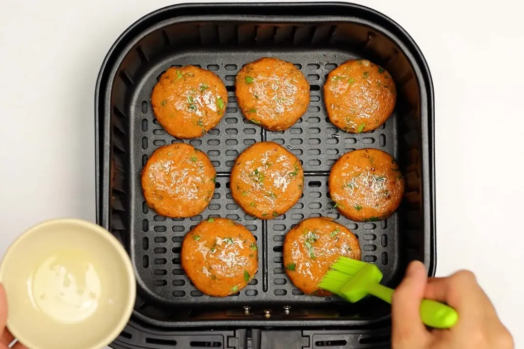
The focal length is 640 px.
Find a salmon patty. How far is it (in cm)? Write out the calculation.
Position in the image: (316, 251)
Endpoints: (289, 277), (342, 225)
Span in pixels = sqrt((342 - 289)**2 + (277 - 225)**2) = 74 px
Physical span ~ 6.3 cm
Depth = focal length * physical span / span in pixels = 640 * 6.3 / 74 = 54.5 cm
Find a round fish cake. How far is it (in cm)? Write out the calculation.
Position in the image: (220, 257)
Endpoints: (200, 223), (239, 290)
Span in pixels = sqrt((239 - 200)**2 + (290 - 223)**2) = 78 px
Physical span ~ 6.6 cm
Depth = focal length * physical span / span in pixels = 640 * 6.6 / 78 = 54.2 cm
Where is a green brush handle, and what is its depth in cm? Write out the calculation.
Position in the image: (427, 308)
Endpoints: (367, 286), (455, 322)
Span in pixels = sqrt((455 - 367)**2 + (322 - 286)**2) = 95 px
Physical span ~ 6.5 cm
Depth = focal length * physical span / span in pixels = 640 * 6.5 / 95 = 43.8 cm
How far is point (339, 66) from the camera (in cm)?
55.6
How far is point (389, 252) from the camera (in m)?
0.556
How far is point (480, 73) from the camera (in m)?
0.574
